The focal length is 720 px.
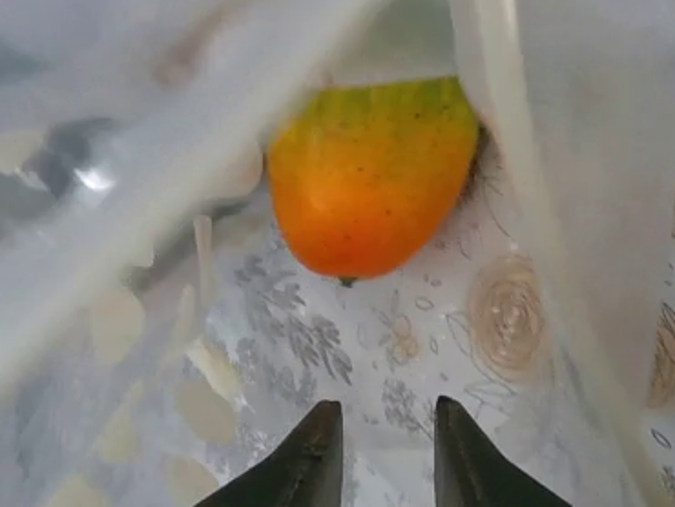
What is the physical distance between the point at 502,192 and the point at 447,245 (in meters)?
0.028

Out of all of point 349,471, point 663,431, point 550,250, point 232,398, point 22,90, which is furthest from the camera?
point 232,398

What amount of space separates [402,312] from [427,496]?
0.215 feet

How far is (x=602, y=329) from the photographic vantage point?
0.188m

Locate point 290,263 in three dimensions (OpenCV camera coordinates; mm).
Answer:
(-19, 5, 310)

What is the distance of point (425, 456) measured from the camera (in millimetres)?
244

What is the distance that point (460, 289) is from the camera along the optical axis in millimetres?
230

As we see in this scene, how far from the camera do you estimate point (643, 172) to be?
17.9 centimetres

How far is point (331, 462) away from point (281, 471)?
0.018 m

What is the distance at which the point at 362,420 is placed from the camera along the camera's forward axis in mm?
272

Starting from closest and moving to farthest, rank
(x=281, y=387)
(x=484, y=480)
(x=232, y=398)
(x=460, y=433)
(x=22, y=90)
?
(x=484, y=480)
(x=460, y=433)
(x=22, y=90)
(x=281, y=387)
(x=232, y=398)

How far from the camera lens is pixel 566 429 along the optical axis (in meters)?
0.197

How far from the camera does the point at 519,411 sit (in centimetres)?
21.1

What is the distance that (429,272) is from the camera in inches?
9.54

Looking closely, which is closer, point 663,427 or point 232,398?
point 663,427

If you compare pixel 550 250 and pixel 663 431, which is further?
pixel 550 250

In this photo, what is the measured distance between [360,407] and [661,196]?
14.2 cm

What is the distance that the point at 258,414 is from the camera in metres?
0.334

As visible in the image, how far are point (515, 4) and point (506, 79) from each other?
2.0 centimetres

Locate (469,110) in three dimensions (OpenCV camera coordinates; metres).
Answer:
(0.038, -0.040, 0.207)

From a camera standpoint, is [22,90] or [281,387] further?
[281,387]

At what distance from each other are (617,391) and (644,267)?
0.112ft

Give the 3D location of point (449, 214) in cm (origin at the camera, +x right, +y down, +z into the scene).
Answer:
(3.7, -1.3, 23.5)
